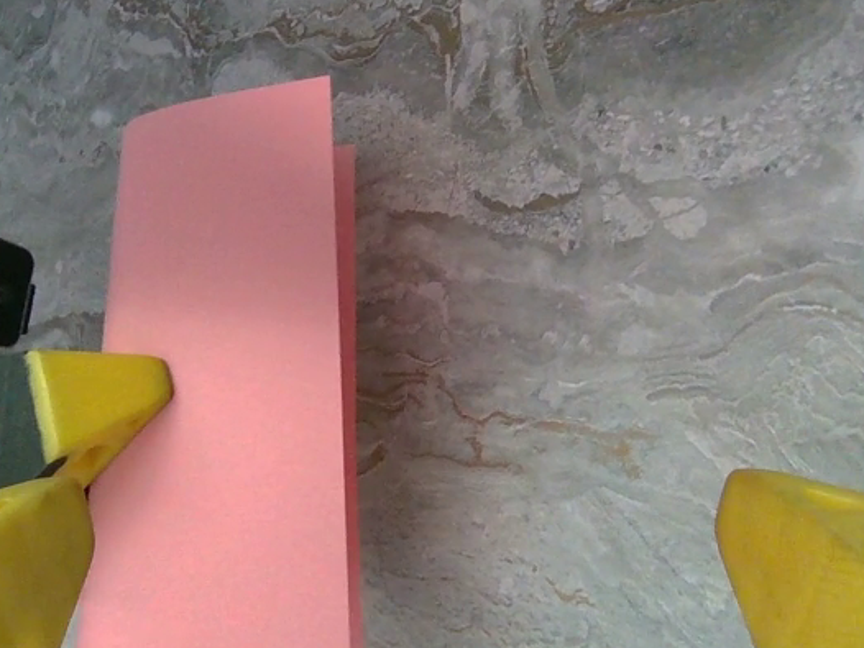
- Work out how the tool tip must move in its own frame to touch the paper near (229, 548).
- left 5.0 centimeters / down 8.4 centimeters / forward 6.4 centimeters
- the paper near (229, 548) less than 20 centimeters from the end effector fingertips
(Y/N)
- Y
